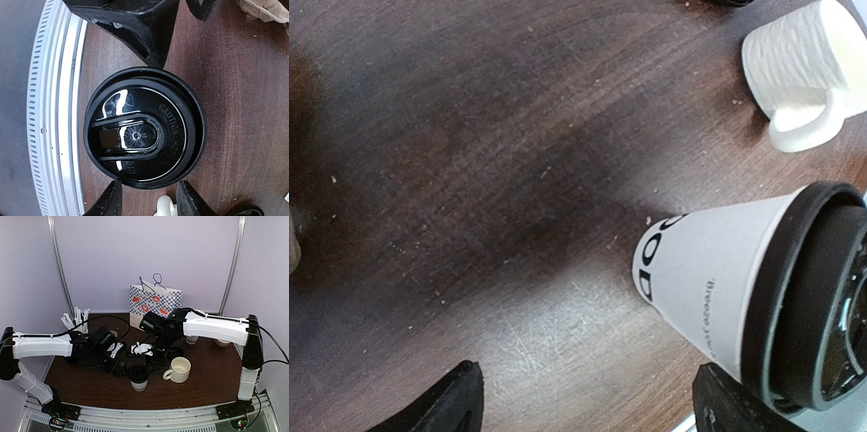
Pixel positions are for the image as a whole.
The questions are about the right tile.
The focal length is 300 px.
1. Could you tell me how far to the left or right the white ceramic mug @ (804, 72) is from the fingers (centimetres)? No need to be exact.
Estimate: 15 cm to the right.
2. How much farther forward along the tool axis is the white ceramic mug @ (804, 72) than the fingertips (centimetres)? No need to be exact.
12 cm.
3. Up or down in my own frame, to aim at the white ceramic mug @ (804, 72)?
I'd say up.
